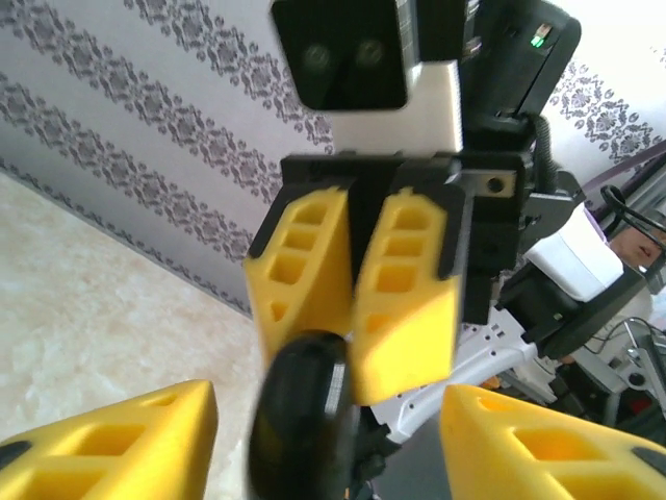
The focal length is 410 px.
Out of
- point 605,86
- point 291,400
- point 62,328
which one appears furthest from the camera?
point 605,86

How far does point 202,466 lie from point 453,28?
0.136 meters

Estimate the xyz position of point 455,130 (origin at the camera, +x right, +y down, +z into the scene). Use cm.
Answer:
(4.8, -4.6, 15.3)

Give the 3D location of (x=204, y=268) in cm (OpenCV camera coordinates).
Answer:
(-22.9, 2.8, 77.1)

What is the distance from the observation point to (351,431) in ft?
0.316

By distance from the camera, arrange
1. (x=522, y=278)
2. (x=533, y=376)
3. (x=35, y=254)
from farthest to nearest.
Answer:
1. (x=533, y=376)
2. (x=35, y=254)
3. (x=522, y=278)

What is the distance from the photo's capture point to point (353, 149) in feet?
0.545

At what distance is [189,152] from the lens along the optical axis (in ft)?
2.227

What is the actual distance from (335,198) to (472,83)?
0.361 ft

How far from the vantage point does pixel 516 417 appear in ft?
0.244

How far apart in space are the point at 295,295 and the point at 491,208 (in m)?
0.088

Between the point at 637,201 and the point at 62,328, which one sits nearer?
the point at 62,328

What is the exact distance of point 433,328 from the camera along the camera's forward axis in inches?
4.18

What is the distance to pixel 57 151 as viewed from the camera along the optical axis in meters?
0.683

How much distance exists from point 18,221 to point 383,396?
651 millimetres

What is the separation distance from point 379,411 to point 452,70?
16.45 inches

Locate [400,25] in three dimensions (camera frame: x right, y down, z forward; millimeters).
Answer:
(22, -68, 121)

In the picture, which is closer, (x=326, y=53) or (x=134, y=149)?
(x=326, y=53)

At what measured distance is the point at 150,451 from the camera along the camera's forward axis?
62 mm

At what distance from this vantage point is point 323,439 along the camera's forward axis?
82 mm

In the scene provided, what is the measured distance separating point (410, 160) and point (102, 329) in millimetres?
508

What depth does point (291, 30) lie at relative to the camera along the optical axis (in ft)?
0.435

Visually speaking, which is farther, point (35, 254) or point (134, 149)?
point (134, 149)
